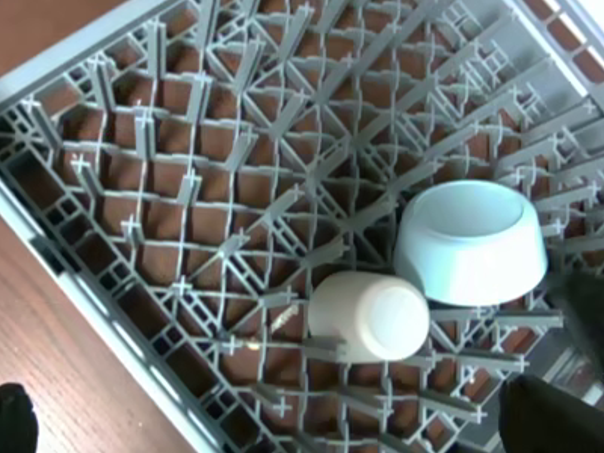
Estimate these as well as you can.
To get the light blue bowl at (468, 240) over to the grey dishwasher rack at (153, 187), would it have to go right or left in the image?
left
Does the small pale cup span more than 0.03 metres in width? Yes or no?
Yes
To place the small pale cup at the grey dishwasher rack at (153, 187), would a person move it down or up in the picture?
up
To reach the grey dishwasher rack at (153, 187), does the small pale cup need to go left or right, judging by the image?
left
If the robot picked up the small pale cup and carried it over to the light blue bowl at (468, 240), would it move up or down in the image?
up
